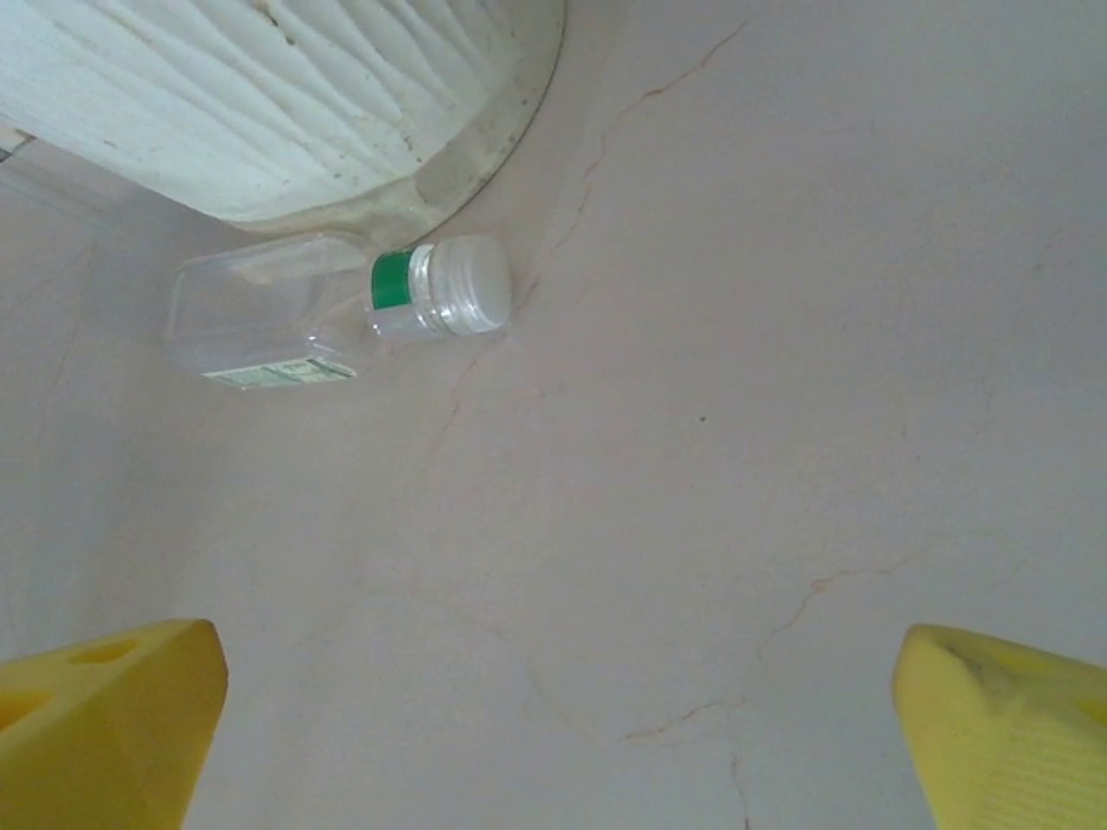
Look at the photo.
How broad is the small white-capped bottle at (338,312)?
about 2.5in
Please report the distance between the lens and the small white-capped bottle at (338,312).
about 11.3in
